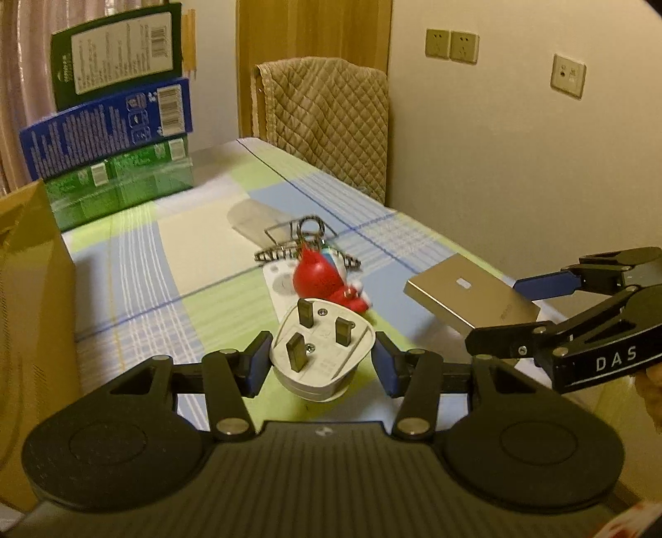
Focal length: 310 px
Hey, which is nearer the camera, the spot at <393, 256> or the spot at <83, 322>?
the spot at <83, 322>

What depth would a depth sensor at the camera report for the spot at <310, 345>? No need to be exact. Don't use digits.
fourteen centimetres

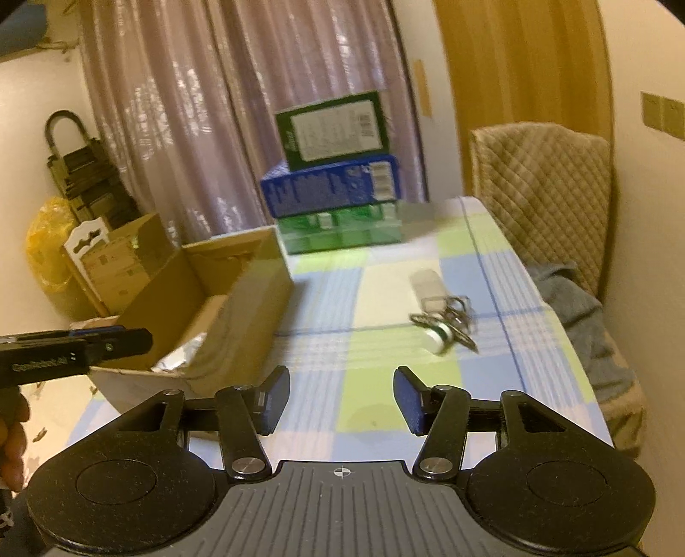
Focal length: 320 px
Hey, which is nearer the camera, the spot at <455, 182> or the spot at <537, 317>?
the spot at <537, 317>

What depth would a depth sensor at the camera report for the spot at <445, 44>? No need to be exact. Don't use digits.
fifty-five centimetres

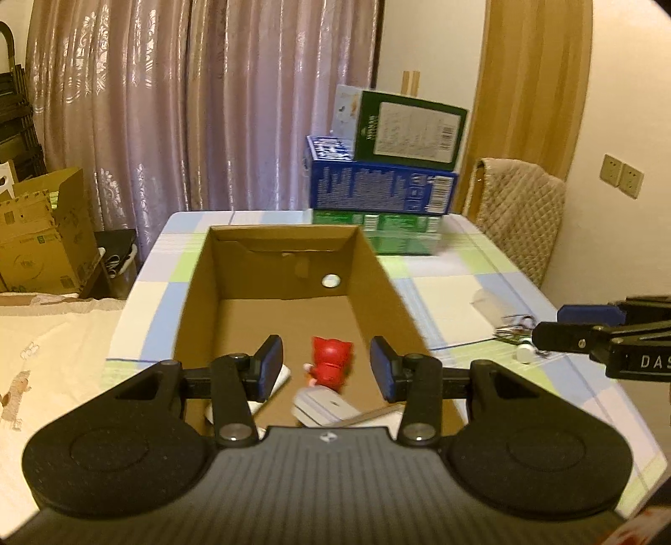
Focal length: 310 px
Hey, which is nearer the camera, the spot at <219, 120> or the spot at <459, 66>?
the spot at <459, 66>

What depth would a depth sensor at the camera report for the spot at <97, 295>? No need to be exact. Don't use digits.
one hundred three centimetres

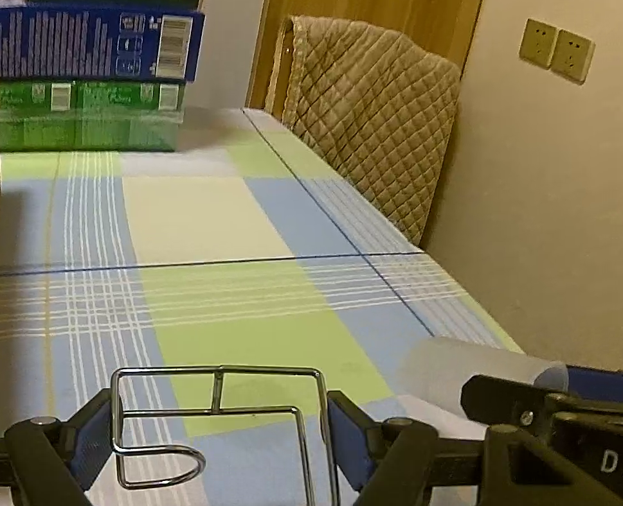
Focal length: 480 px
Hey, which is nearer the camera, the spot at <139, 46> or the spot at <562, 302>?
the spot at <139, 46>

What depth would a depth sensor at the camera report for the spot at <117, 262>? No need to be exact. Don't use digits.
thirty-eight centimetres

